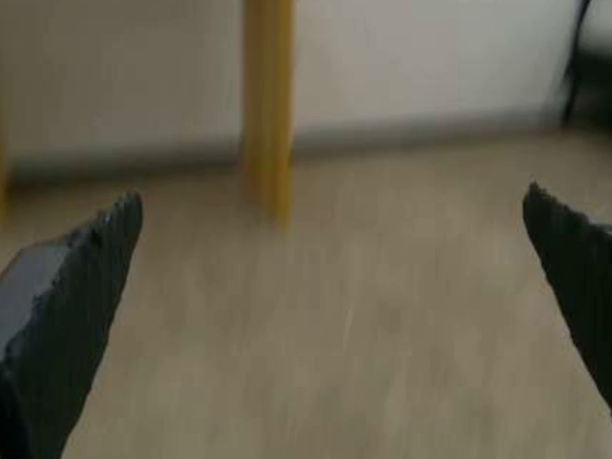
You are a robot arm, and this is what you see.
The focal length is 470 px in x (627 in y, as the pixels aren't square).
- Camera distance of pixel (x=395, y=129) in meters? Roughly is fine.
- 1.8 m
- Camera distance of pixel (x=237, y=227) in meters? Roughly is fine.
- 1.3 m
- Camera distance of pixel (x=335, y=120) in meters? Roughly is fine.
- 1.7 m
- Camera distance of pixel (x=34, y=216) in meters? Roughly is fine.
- 1.2 m
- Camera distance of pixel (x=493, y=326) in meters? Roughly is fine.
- 1.0 m
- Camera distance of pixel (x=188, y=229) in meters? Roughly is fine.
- 1.2 m
